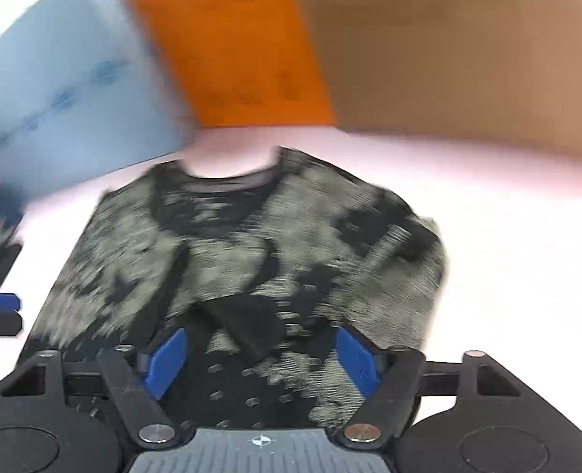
At which pixel can you see the pink table, and how far away, in cm? Not visible? Then just say "N/A". -> (527,264), 20.2 cm
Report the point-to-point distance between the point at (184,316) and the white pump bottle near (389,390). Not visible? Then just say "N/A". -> N/A
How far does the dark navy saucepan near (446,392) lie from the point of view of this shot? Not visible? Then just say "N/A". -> N/A
